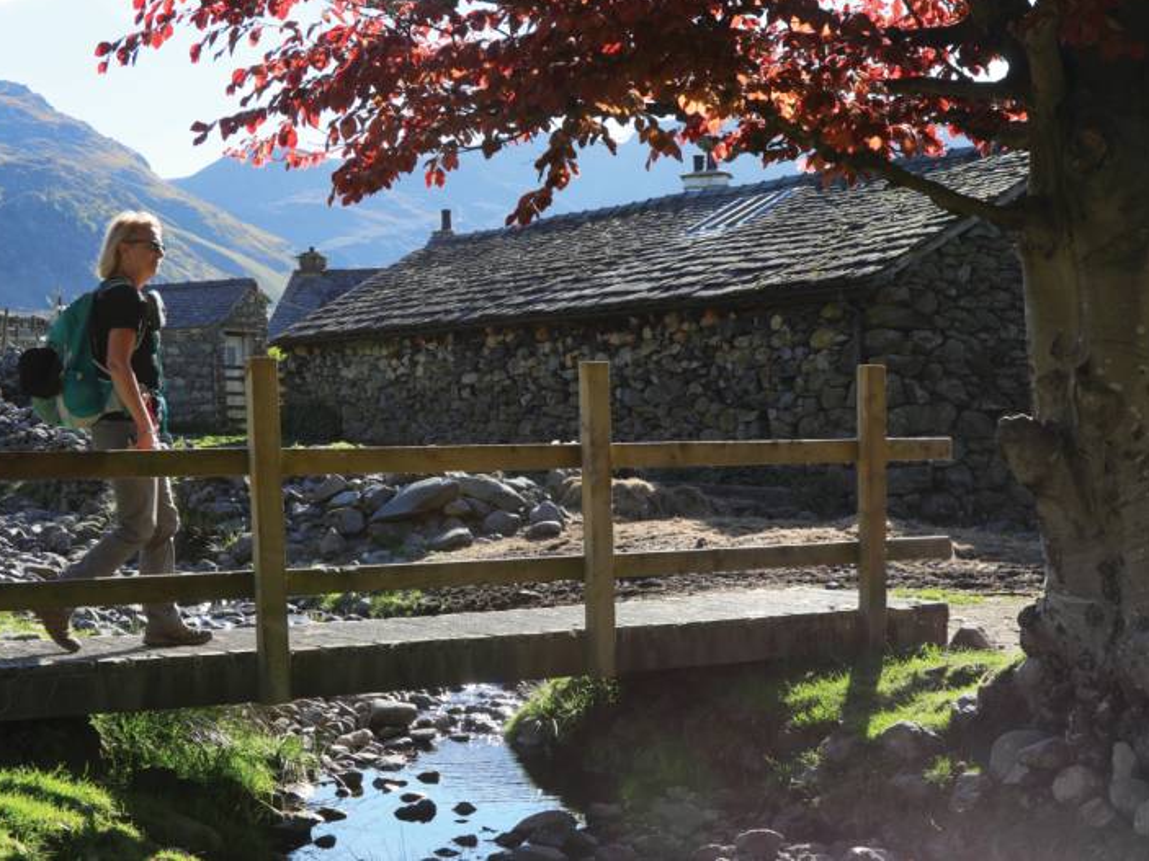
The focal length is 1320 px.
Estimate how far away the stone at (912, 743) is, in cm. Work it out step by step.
Endpoints: (876, 741), (940, 741)
Physical span ≈ 27.7 cm
Apparent span = 940 - 876 = 64 px
Depth = focal length × physical span / apparent span = 1320 × 27.7 / 64 = 571.3 cm
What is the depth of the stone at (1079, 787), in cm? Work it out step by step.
Endpoints: (1050, 784), (1102, 784)
Physical span ≈ 19.7 cm
Apparent span = 1102 - 1050 = 52 px
Depth = focal length × physical span / apparent span = 1320 × 19.7 / 52 = 500.1 cm
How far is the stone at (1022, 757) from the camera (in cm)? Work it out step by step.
Endpoints: (988, 757), (1058, 757)
Physical span ≈ 28.4 cm
Apparent span = 1058 - 988 = 70 px
Depth = focal length × physical span / apparent span = 1320 × 28.4 / 70 = 535.5 cm
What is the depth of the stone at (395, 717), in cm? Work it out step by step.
Endpoints: (366, 715), (419, 715)
Physical span ≈ 33.0 cm
Apparent span = 419 - 366 = 53 px
Depth = focal length × physical span / apparent span = 1320 × 33.0 / 53 = 821.9 cm
